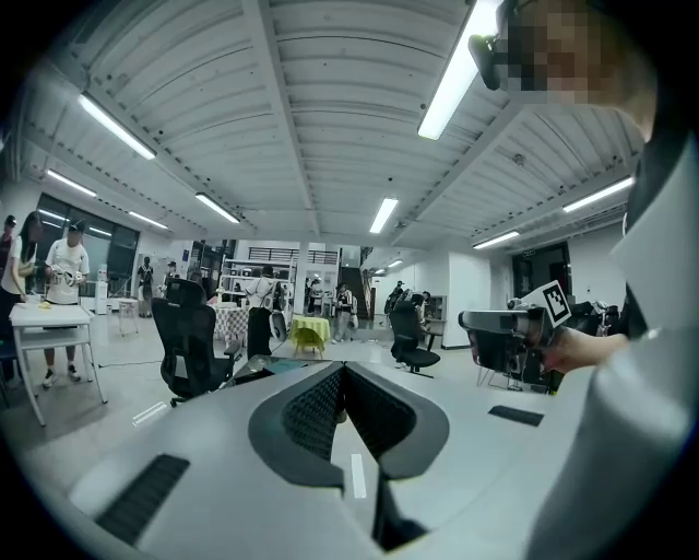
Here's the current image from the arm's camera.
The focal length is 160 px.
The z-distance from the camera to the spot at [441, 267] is 3.98 metres.
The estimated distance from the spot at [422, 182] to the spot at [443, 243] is 2.37 metres.
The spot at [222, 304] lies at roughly 2.67 metres from the camera.
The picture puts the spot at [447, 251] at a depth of 3.80 metres.
